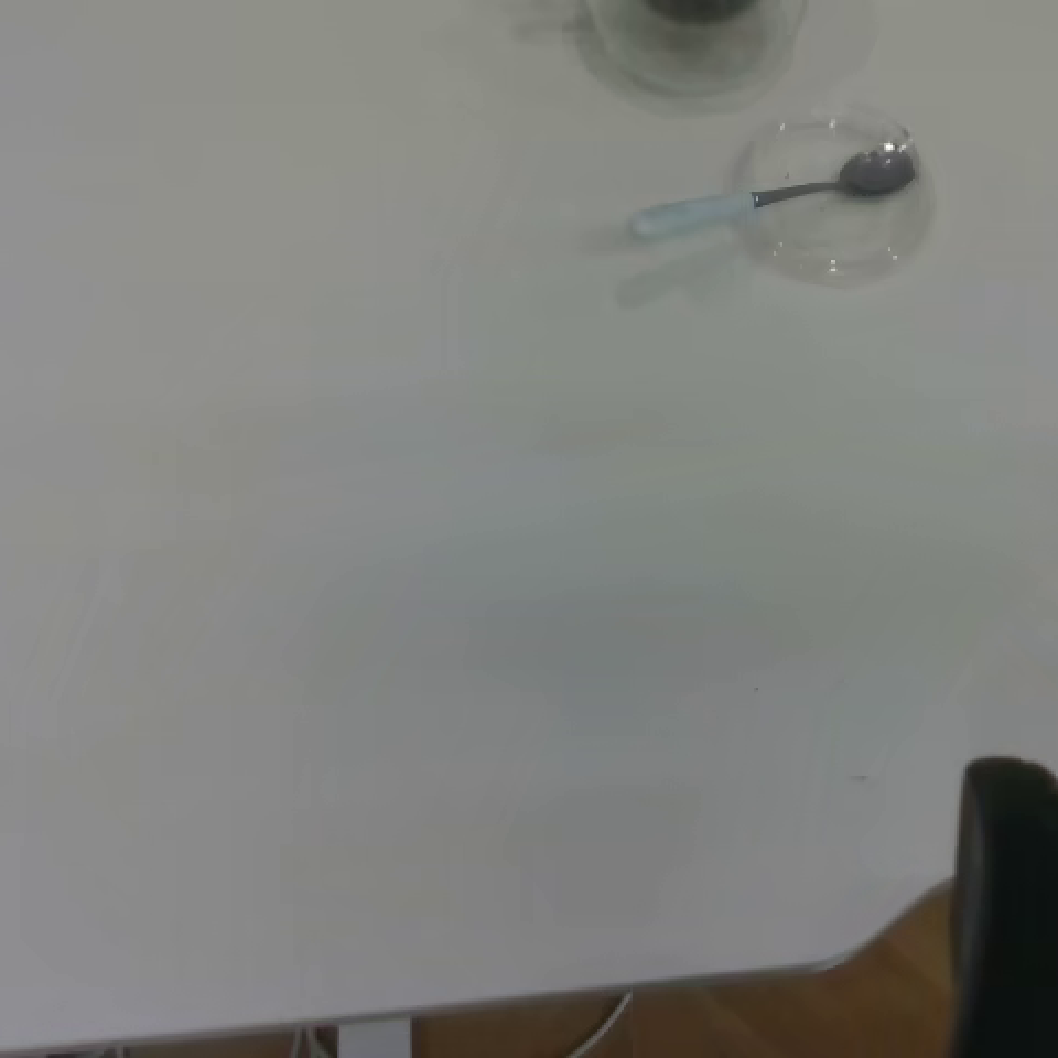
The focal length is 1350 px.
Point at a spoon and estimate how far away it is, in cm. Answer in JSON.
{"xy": [882, 170], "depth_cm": 58.6}
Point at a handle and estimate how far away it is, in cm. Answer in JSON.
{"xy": [675, 219], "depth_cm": 57.4}
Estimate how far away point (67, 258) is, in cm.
54.9
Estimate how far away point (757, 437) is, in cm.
53.3
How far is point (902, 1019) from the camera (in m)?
1.236
